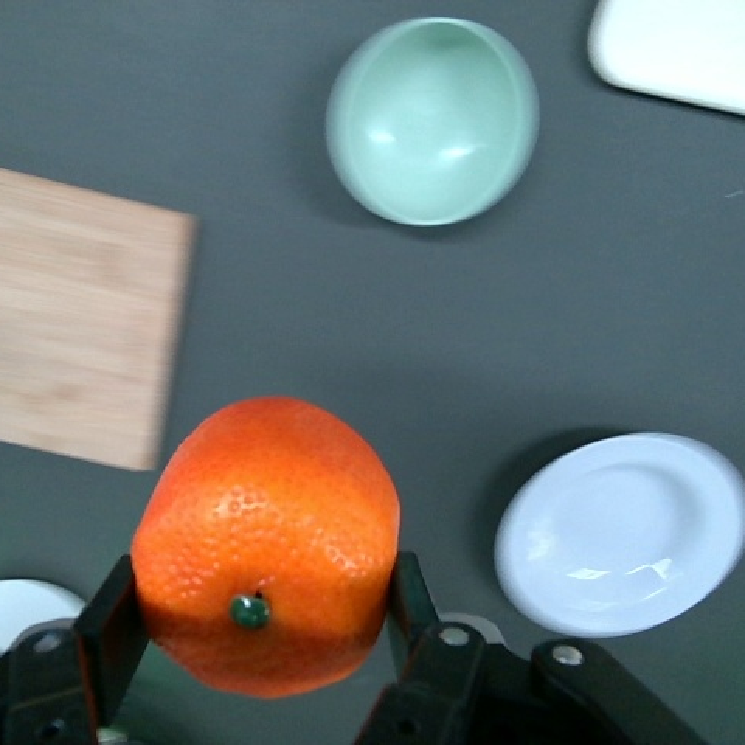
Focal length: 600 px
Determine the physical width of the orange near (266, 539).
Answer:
6.0 centimeters
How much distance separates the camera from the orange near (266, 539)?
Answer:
13.0 centimeters
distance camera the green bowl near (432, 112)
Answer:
45.5 centimeters
